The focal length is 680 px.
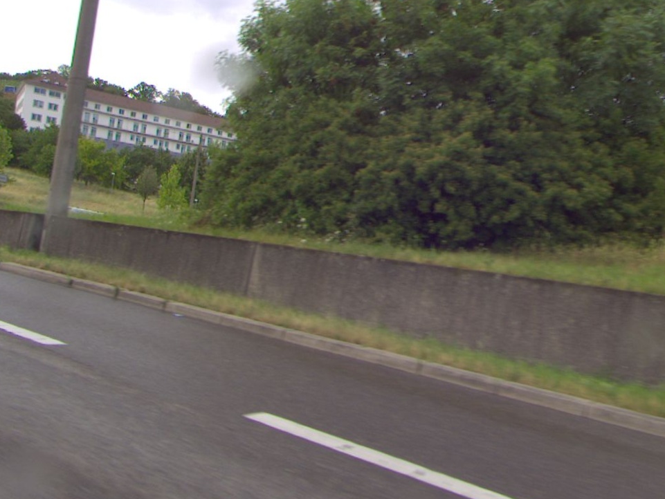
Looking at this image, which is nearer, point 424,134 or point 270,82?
point 424,134

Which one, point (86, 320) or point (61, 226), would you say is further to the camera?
point (61, 226)

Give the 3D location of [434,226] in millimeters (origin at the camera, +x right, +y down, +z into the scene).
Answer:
(1932, -418, 12724)

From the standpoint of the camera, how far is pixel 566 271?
35.0ft

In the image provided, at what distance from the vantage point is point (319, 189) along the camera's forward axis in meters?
13.8

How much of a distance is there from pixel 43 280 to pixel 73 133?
4.58m

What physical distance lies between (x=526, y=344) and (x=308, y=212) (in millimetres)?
6110

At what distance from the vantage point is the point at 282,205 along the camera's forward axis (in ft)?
46.8

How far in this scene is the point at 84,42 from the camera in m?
17.1

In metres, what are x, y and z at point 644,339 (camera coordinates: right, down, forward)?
(3.85, 1.07, 8.03)

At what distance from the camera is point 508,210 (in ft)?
41.9

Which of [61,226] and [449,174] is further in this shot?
[61,226]

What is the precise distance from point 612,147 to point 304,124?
662cm

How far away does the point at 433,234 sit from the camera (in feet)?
41.3

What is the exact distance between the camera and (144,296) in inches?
492

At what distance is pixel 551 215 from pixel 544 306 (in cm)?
407

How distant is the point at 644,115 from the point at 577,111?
1419 millimetres

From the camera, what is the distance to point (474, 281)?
9.70 metres

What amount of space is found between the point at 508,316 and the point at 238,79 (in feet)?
34.8

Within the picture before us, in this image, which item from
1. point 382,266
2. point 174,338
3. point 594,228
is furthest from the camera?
point 594,228

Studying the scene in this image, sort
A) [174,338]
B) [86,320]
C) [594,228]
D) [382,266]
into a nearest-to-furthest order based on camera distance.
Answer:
[174,338]
[86,320]
[382,266]
[594,228]

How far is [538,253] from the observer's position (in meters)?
12.5

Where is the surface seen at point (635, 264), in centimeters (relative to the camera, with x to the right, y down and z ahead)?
(515, 24, 1109)
